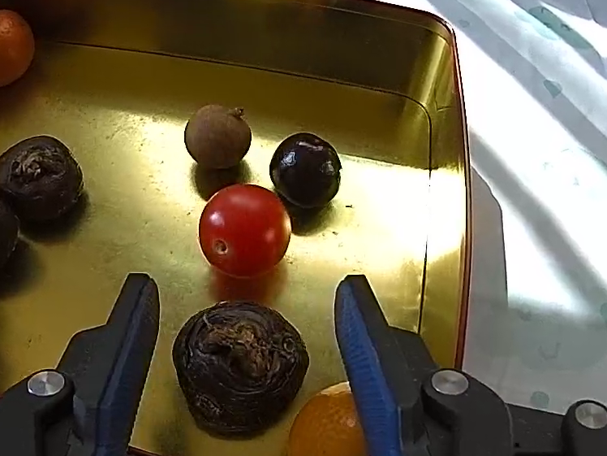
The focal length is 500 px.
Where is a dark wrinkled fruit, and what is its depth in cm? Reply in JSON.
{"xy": [241, 368], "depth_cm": 12.5}
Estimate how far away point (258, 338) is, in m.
0.131
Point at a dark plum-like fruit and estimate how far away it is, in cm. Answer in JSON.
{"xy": [306, 169], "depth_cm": 17.6}
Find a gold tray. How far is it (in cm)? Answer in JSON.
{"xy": [168, 6], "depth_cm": 22.4}
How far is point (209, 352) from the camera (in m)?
0.129
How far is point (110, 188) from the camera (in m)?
0.196
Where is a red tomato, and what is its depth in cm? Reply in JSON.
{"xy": [245, 230], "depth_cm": 15.3}
